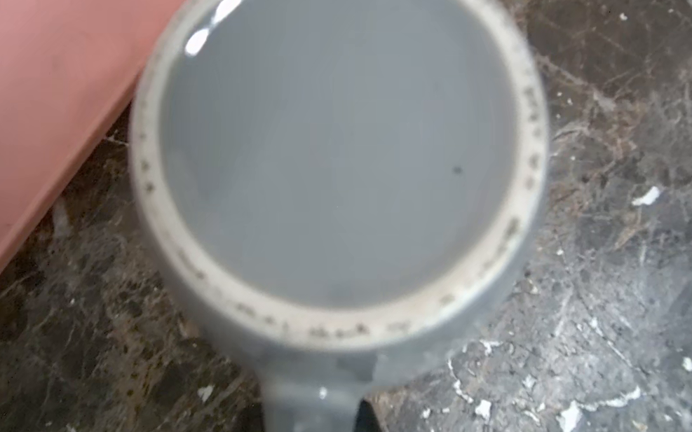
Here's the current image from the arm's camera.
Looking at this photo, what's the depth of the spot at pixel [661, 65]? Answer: approximately 172 millimetres
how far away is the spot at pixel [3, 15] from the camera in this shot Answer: approximately 159 millimetres
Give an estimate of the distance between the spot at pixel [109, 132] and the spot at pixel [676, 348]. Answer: approximately 199 millimetres
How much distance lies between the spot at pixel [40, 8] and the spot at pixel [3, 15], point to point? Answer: approximately 14 millimetres
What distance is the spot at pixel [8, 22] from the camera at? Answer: approximately 159 millimetres
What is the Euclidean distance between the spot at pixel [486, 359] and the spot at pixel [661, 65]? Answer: approximately 115 millimetres
